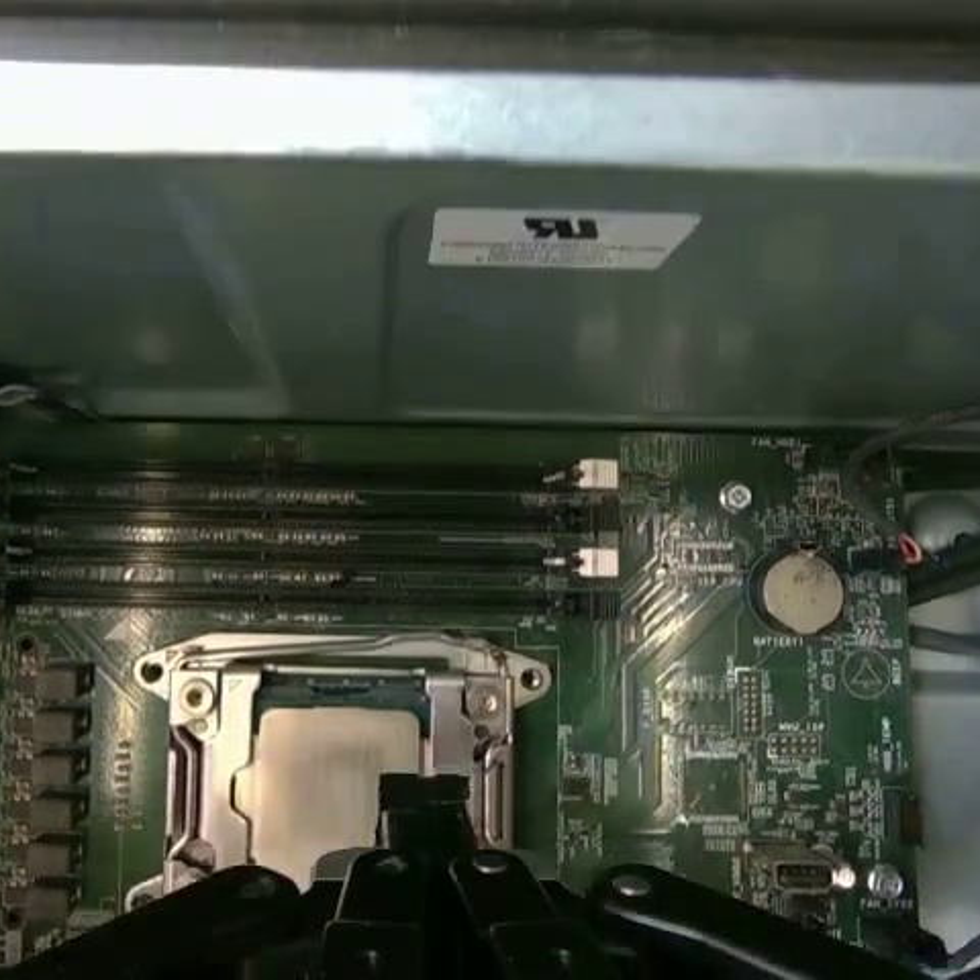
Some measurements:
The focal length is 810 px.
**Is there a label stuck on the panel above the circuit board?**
Yes, there is.

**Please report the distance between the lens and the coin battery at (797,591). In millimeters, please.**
197

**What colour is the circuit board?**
The circuit board is green.

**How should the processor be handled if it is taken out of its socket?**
By its edges, without touching the contacts.

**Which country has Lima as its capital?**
Lima is the capital of Peru.

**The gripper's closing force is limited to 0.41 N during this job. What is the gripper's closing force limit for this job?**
The closing force limit is 0.41 N.

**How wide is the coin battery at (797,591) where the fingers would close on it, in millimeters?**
21

